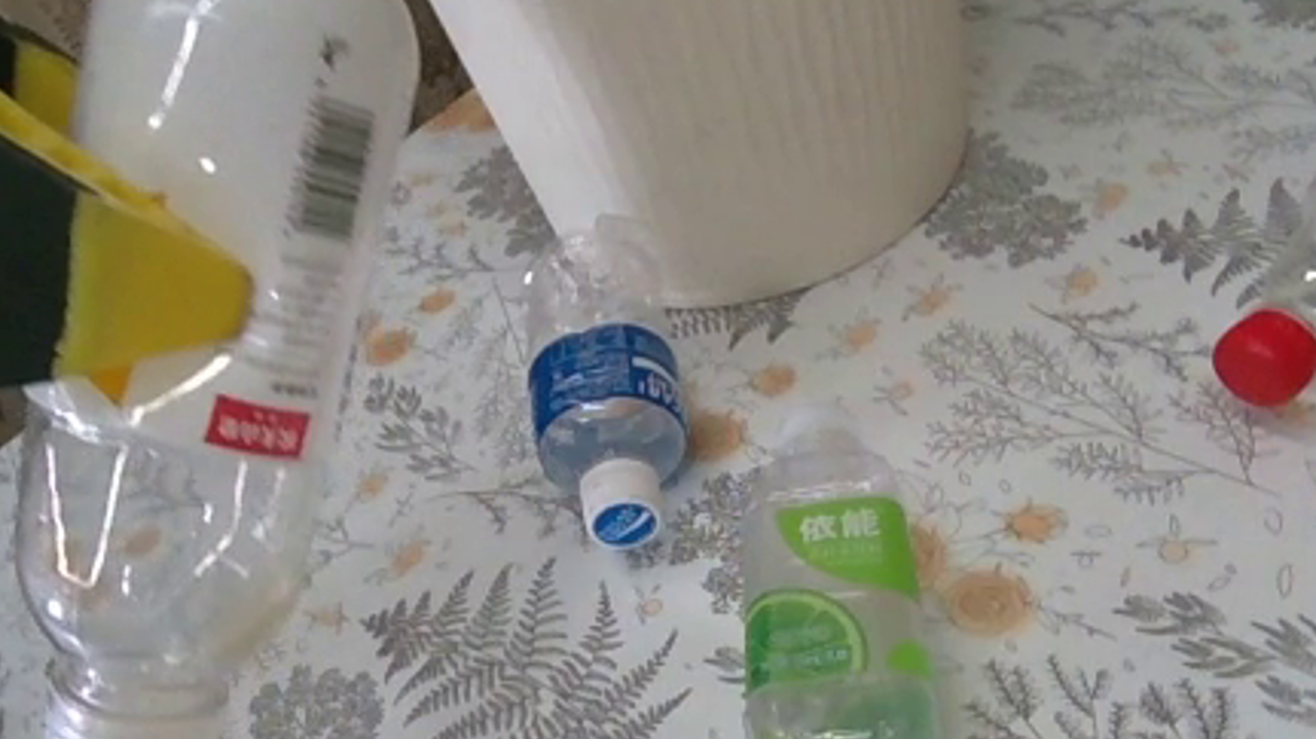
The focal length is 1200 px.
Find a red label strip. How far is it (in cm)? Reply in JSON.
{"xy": [258, 425], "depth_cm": 25.2}
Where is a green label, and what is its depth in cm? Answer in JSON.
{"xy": [841, 645], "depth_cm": 36.1}
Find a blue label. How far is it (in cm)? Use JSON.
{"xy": [603, 401], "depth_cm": 47.0}
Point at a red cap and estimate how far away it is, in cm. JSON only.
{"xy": [1268, 358], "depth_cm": 40.4}
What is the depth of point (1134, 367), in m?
0.467
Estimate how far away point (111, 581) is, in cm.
25.9
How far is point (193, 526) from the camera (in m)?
0.260
